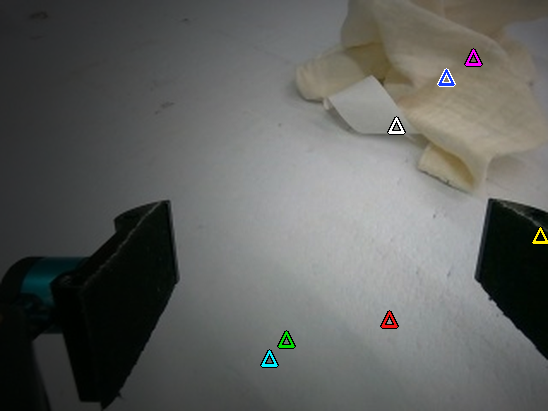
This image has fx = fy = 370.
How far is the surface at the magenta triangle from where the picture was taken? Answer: Approximately 21.0 centimeters.
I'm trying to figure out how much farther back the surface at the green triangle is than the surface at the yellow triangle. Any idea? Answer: Approximately 7.0 centimeters.
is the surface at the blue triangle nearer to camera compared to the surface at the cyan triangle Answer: No.
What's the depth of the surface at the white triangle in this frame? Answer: Approximately 21.5 centimeters.
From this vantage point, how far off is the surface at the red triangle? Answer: Approximately 14.8 centimeters.
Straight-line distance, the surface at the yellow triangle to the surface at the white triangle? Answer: Approximately 14.9 centimeters.
